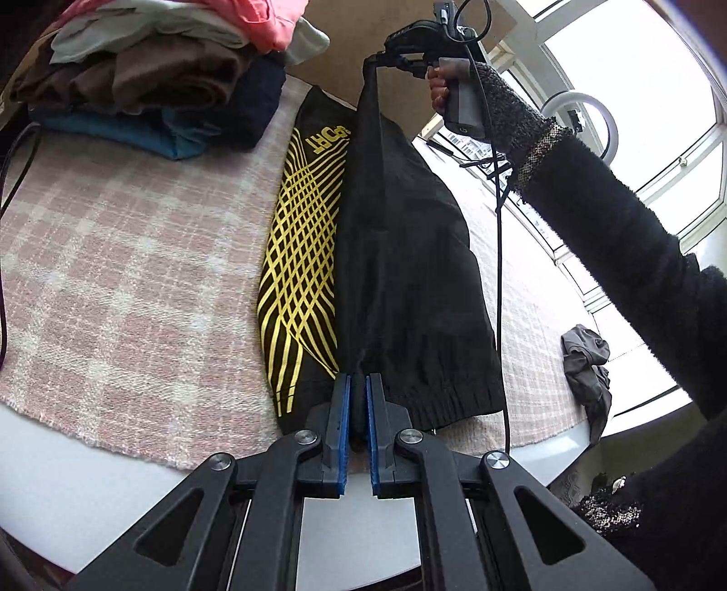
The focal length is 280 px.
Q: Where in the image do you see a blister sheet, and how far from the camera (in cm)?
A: I can't see the blister sheet here.
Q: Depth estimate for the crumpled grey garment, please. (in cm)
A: 46.0 cm
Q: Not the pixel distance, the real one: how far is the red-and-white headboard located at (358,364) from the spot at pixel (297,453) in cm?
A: There isn't a red-and-white headboard in this view.
